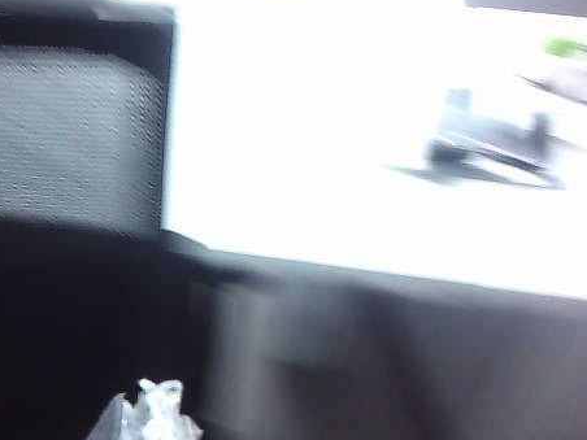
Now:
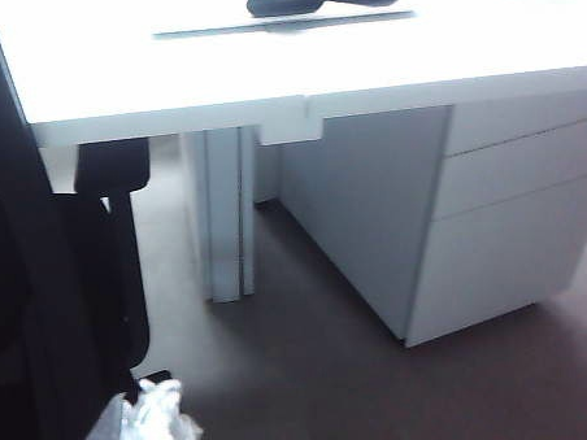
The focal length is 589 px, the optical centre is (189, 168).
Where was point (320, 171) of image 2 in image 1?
hidden
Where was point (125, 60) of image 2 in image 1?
[260, 175]
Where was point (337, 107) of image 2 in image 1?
[461, 285]
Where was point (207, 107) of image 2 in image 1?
[333, 256]
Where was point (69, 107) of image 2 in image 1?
[204, 224]
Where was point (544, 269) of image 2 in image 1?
out of view
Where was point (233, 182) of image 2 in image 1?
hidden
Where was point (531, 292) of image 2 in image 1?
out of view
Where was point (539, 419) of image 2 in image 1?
out of view
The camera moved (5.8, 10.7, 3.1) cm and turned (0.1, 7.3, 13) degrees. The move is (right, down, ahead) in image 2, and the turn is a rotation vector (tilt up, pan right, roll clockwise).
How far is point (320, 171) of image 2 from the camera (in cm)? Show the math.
In image 1: hidden, so can't triangulate
Depth: about 137.4 cm
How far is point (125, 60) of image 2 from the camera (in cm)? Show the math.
In image 1: (260, 175)
Lens distortion: small
With the camera's turn undone = (260, 175) rotated by (-0.1, -7.3, -13) degrees = (185, 168)
Parallax in y = 168 - 60 = 108 px
Pixels from centre = 168 - 168 = 0 px
Depth = (focal length * move down - pixels from centre * move ahead) / parallax = (589 * 10.7 - 0 * 3.1) / 108 = (6302.3 - 0) / 108 = 6302.3 / 108 = 58.4 cm
